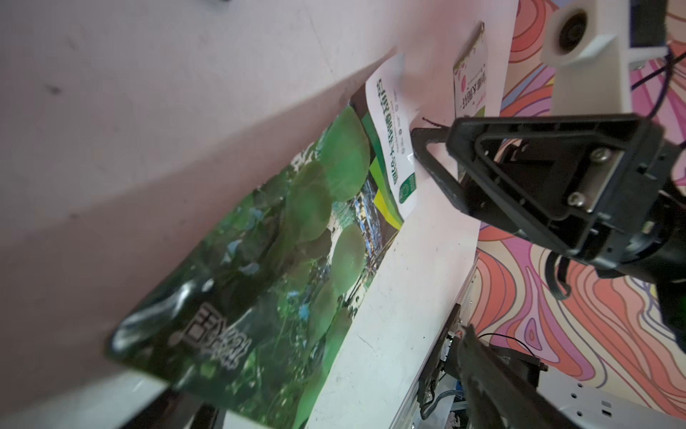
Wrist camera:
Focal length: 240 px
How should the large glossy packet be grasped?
Gently, by one edge
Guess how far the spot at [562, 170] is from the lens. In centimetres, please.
13.2 cm.
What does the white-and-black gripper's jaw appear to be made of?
Black plastic, apparently
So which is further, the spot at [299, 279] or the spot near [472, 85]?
The spot near [472, 85].
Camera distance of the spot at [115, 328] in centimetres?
6.6 cm.
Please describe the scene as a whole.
A large, glossy packet printed with green, rounded shapes and foliage lies on a pale work surface, with a smaller packet further away. A black robotic gripper with a white part attached reaches in from the right. Beyond the surface is a colorful covering with swirling pink, orange and purple patterns.
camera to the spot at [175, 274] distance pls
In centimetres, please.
7.5 cm.
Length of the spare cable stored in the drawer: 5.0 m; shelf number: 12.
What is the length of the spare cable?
5.0 m
